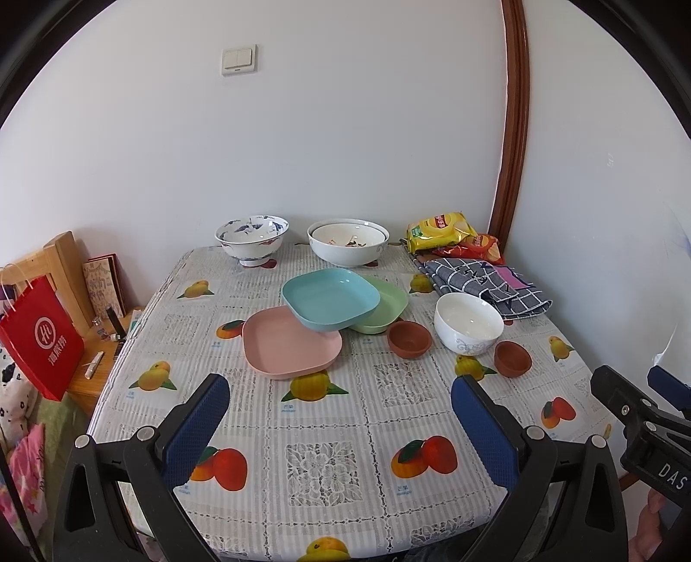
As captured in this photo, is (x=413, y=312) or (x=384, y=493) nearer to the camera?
(x=384, y=493)

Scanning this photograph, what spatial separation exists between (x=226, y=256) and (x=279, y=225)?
0.159 meters

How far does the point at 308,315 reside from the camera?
419 mm

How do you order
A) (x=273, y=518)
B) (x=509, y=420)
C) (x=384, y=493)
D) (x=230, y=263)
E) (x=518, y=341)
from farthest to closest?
(x=230, y=263) → (x=518, y=341) → (x=384, y=493) → (x=273, y=518) → (x=509, y=420)

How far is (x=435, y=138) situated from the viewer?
2.033 ft

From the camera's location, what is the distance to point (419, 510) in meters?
0.209

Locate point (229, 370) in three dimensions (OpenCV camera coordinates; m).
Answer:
(-0.164, 0.103, 0.357)

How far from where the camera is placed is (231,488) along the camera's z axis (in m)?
0.218

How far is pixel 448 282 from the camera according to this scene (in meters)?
0.500

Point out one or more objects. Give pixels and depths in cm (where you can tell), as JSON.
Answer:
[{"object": "red paper bag", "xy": [41, 337]}, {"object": "small brown bowl", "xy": [408, 340], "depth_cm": 41.7}, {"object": "blue-patterned bowl", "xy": [251, 238]}, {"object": "checked cloth", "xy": [483, 281]}, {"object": "blue plate", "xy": [330, 298], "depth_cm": 45.1}, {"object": "green plate", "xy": [386, 302]}]

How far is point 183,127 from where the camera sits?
499 millimetres

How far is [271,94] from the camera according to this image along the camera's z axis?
1.644 feet

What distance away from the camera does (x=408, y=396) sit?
0.335m

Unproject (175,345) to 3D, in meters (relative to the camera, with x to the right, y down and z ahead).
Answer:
(-0.279, 0.075, 0.382)

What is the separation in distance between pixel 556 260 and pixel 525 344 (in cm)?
34.5

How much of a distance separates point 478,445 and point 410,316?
1.332 ft

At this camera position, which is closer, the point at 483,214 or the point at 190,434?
the point at 190,434

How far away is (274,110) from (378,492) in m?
0.774
